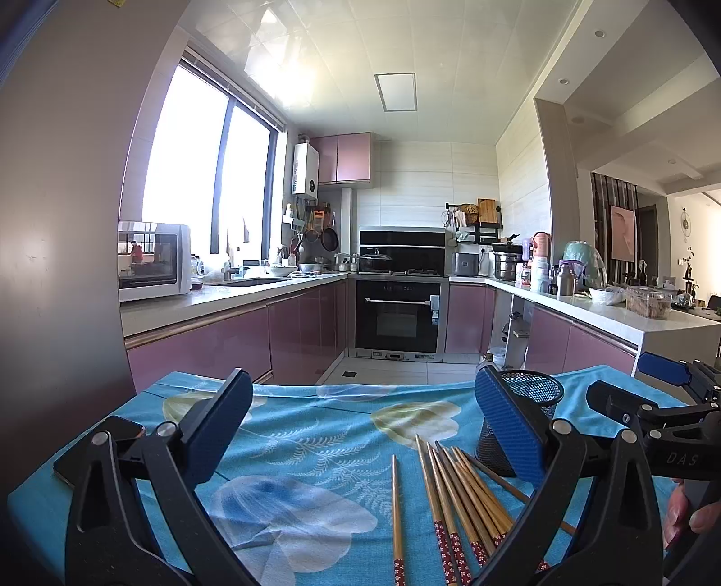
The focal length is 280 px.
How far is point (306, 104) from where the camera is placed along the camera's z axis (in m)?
2.023

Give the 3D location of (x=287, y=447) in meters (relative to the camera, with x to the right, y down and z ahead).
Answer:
(-0.089, 0.183, 0.280)

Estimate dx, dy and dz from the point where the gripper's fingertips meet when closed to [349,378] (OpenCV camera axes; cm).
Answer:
(-10.6, 65.6, 199.4)

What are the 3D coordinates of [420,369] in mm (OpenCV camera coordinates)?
(495, 677, 2321)

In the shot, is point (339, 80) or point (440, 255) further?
point (440, 255)

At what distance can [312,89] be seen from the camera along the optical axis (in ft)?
5.853

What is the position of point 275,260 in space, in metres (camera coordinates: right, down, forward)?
(-0.772, -0.269, 2.342)

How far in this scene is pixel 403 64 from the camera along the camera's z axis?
1.427 meters

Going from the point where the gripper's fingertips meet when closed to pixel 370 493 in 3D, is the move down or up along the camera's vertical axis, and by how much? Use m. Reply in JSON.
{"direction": "down", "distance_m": 0.162}

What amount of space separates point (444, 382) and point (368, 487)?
1989mm

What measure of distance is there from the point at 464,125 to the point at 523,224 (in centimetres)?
114.3

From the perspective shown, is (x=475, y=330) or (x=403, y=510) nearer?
(x=403, y=510)

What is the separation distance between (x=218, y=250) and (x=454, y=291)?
1919 millimetres

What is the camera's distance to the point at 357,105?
6.769 ft

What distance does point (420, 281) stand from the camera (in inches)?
94.56

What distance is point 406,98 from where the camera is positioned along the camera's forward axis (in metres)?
1.895

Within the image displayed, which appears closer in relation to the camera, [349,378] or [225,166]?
[225,166]

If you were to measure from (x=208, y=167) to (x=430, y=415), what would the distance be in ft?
6.289

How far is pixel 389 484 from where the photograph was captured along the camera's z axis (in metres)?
0.231

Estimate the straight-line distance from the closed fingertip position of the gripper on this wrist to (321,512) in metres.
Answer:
0.178

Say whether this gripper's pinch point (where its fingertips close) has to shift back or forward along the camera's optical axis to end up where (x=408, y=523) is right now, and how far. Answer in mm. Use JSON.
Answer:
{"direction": "forward", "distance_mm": 47}

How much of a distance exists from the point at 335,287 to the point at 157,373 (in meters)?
1.745

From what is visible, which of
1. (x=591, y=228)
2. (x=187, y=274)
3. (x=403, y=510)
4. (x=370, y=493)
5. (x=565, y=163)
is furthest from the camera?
(x=591, y=228)

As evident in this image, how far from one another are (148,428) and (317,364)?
1.647 metres

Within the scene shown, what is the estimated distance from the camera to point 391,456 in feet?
0.915

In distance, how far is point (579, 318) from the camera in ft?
2.506

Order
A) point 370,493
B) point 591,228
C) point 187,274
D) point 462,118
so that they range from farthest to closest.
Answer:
point 591,228 > point 462,118 > point 187,274 > point 370,493
